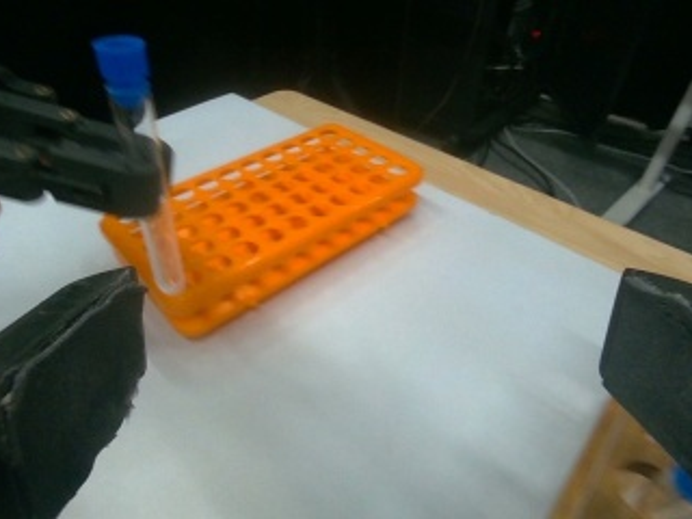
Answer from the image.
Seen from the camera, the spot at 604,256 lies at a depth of 43.2cm.
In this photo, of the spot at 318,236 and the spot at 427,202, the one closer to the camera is the spot at 318,236.
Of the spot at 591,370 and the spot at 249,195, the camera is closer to the spot at 591,370.
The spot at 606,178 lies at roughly 169.5cm from the camera.
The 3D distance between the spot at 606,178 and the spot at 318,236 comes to 166.5cm.
